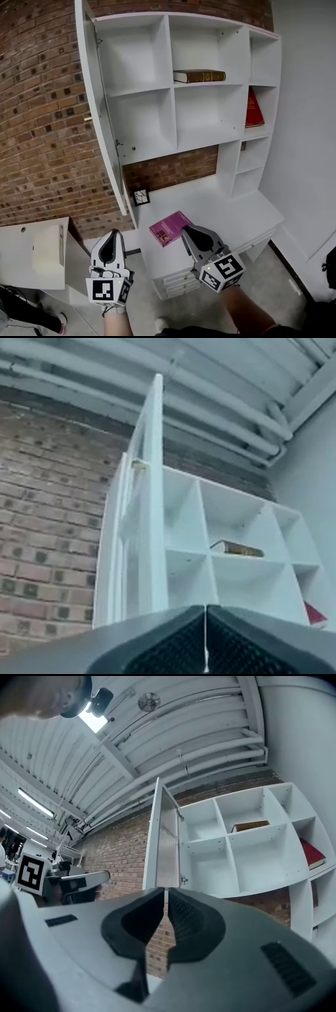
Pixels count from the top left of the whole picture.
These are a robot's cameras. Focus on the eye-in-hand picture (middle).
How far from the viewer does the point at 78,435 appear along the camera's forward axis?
3.591 ft

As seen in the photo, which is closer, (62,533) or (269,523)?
(62,533)

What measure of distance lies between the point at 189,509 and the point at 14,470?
0.740 meters

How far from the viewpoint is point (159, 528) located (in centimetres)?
26.1

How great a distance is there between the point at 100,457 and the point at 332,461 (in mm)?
1446

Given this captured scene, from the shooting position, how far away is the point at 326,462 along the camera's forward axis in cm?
123.5

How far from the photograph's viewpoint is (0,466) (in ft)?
2.648

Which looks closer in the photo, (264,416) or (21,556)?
(21,556)

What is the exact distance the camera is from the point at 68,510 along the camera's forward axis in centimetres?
85.5

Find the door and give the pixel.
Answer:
(149, 514)

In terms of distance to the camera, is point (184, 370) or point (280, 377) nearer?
point (184, 370)

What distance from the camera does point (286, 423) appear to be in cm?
140.8

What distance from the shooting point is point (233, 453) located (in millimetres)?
1731

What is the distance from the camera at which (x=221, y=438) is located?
4.761 feet

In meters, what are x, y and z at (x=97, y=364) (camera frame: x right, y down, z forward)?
(-0.382, -0.723, 1.003)

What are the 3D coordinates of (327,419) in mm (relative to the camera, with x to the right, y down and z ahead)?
(1155, -646, 1272)

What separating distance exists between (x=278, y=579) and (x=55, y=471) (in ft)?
3.483

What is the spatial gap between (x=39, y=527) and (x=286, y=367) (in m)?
1.828
